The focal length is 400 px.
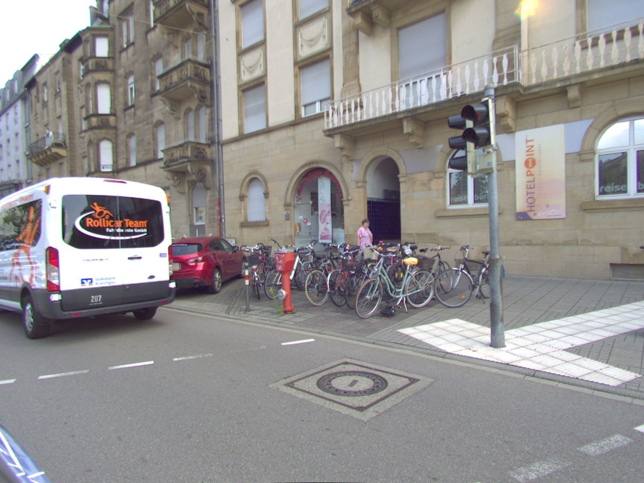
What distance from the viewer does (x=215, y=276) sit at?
10.3 metres

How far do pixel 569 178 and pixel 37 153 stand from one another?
38.6 metres

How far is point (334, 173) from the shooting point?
14200mm

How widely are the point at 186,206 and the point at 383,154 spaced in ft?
25.5

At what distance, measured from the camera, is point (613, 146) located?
30.0 feet

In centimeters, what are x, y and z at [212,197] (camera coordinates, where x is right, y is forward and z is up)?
(-521, 1910, 206)

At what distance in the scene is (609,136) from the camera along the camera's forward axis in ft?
30.2

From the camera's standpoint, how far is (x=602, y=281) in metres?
9.04

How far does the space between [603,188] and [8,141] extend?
2170 inches

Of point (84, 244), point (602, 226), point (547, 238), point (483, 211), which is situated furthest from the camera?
point (483, 211)

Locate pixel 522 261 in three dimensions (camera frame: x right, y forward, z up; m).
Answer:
(5.12, 10.28, -0.49)

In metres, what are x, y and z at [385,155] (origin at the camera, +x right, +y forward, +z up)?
(2.02, 12.75, 2.66)

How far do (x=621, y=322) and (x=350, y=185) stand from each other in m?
9.15

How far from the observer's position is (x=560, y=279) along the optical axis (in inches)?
376

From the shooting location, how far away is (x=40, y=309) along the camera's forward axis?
233 inches

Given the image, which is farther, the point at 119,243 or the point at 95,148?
the point at 95,148

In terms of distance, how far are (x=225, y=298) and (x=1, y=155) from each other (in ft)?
173

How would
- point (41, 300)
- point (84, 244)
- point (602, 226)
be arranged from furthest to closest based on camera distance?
point (602, 226) → point (41, 300) → point (84, 244)

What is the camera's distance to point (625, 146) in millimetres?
9011

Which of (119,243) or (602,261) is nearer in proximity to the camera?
(119,243)

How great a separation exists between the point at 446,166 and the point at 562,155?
297 centimetres

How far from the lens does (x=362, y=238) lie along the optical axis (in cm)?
1224

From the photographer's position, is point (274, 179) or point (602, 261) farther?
point (274, 179)
